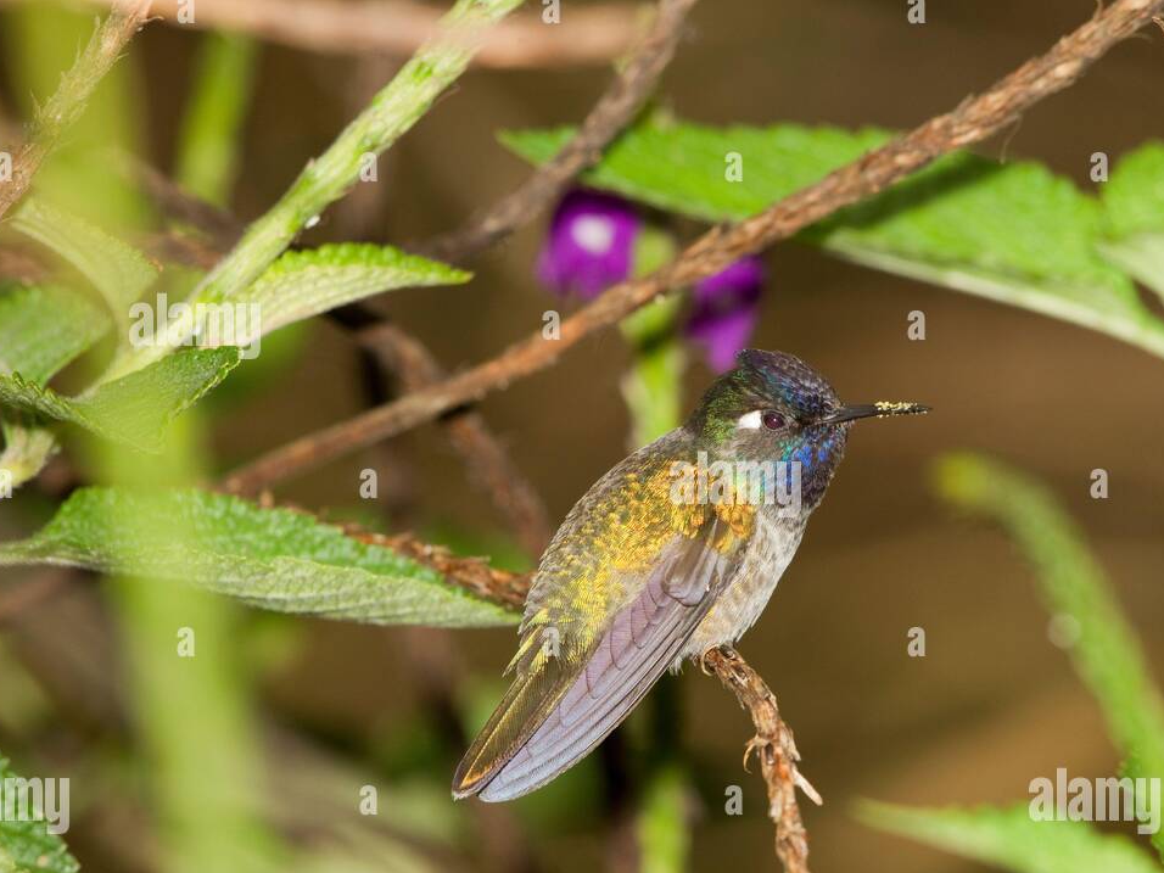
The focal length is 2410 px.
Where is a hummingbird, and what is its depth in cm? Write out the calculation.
Pixel: (661, 564)
Edges: (462, 796), (823, 379)
Size in the image = √((823 − 462)² + (796 − 379)²) = 552 px
Actual size ≈ 6.9 cm
Distance from the camera = focal length × actual size / size in the image = 2410 × 6.9 / 552 = 30.1 cm
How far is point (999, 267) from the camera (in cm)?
30.1
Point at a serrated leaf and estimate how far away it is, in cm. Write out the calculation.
Pixel: (895, 223)
Edges: (502, 138), (1129, 280)
Size in the image = √((1129 − 502)² + (280 − 138)²) = 643 px
Actual size ≈ 8.2 cm
Distance from the camera = focal length × actual size / size in the image = 2410 × 8.2 / 643 = 30.7 cm
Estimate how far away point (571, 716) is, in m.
0.276
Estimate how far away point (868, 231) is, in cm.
30.3
